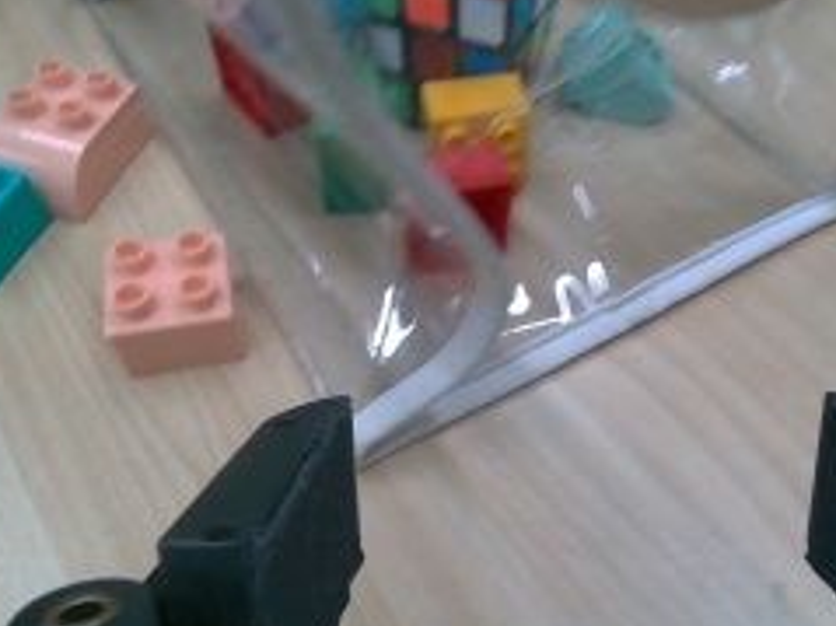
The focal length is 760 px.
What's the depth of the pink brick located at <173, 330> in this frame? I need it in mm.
196 mm
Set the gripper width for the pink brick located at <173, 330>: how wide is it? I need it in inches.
1.2 in
